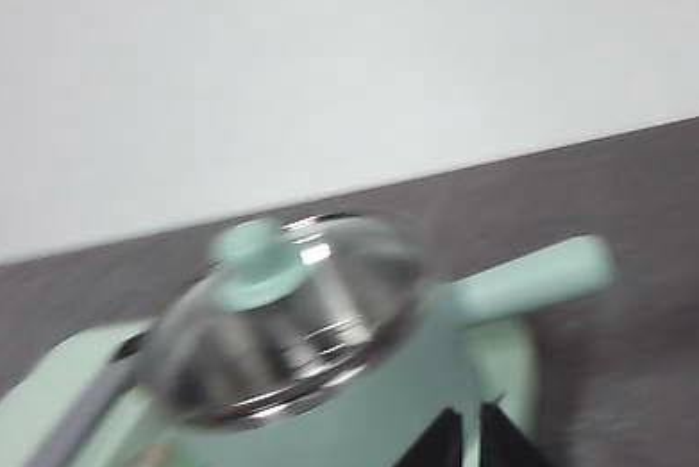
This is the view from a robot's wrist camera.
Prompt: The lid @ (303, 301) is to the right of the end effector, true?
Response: no

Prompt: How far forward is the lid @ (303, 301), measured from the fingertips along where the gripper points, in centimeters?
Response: Something like 25.7 centimeters.

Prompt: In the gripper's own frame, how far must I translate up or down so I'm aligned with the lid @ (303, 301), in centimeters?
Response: Go 10.1 centimeters down.

